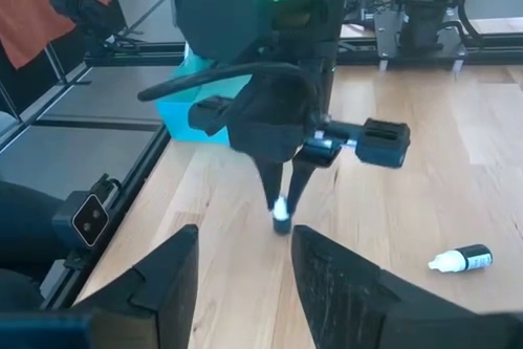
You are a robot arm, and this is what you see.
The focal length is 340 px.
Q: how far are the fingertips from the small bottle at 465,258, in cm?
about 27.0 cm
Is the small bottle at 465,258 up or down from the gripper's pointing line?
down
